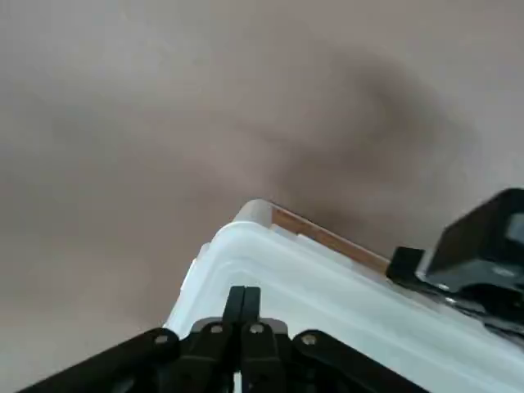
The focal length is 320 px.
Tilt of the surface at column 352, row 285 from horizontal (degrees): 36 degrees
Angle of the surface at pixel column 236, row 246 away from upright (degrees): 23 degrees
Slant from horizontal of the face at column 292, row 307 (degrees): 0 degrees
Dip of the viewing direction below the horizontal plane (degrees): 79 degrees
